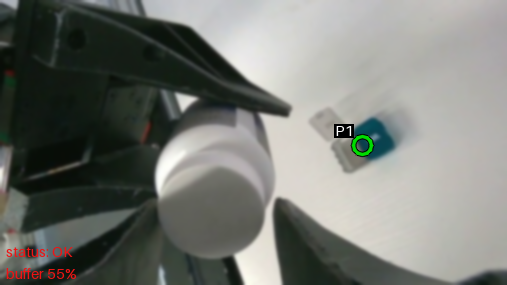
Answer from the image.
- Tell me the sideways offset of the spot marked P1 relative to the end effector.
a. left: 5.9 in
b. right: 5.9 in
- b. right: 5.9 in
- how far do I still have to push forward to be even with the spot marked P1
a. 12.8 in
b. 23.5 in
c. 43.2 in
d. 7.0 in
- d. 7.0 in
